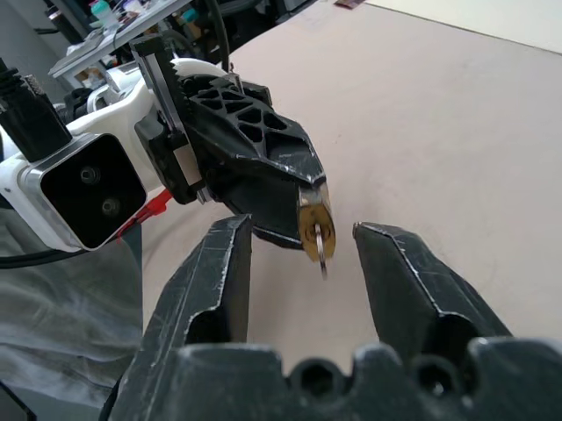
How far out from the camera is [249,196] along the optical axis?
0.495 feet

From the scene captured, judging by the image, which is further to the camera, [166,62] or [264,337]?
[264,337]

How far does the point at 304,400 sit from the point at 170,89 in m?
0.127

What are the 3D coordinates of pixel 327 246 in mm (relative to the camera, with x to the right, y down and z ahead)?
(16, 11, 109)

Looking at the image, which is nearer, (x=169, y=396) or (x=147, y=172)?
(x=169, y=396)

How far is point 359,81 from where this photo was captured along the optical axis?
0.354 metres

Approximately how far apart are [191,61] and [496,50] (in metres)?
0.262

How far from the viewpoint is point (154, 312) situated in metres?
0.065

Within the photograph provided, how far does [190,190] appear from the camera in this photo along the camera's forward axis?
16.7 cm

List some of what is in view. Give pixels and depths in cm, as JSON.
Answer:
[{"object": "key", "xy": [320, 251], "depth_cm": 10.9}]

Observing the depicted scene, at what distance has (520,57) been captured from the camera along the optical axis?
0.900 ft

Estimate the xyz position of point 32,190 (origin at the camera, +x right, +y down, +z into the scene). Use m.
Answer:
(-0.094, -0.008, 0.132)

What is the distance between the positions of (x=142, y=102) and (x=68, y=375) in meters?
0.669

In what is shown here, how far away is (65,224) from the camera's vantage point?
139mm

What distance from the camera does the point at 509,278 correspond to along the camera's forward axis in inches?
6.93

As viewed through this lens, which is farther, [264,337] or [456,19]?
[456,19]

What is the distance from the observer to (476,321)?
0.062m

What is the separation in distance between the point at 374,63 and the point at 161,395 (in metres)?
0.377
